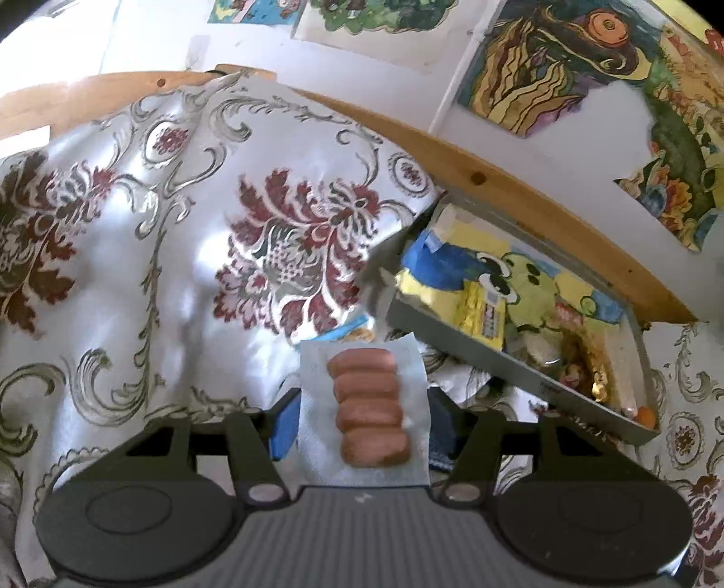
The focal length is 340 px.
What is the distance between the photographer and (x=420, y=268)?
33.8 cm

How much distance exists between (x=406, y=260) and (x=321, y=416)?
0.197m

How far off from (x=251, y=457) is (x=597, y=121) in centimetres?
60.0

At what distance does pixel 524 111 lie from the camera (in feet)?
1.343

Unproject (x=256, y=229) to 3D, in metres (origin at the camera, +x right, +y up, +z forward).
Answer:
(-0.091, 0.071, 0.265)

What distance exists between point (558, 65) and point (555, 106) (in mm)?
73

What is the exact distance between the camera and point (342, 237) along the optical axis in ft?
1.006

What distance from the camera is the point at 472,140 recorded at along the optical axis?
1.517 feet

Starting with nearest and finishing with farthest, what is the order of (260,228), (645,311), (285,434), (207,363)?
(285,434), (207,363), (260,228), (645,311)

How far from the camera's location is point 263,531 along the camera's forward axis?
49 millimetres

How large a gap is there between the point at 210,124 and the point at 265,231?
0.431 feet

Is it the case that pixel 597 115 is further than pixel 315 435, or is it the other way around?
pixel 597 115

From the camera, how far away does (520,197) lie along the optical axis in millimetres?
423

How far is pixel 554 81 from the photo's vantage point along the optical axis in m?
0.364

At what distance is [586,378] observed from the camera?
28.3cm

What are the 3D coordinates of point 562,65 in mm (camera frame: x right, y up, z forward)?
(306, 388, 344)

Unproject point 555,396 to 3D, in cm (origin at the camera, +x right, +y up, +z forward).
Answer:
(18.2, -7.8, 27.8)

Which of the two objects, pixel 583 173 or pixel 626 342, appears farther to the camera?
pixel 583 173

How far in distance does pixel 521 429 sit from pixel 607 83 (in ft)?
1.886

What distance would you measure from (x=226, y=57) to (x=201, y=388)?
0.663m

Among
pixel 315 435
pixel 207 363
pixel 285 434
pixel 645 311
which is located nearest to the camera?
pixel 285 434

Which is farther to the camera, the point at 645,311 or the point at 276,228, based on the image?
the point at 645,311

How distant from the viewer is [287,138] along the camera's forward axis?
306 millimetres
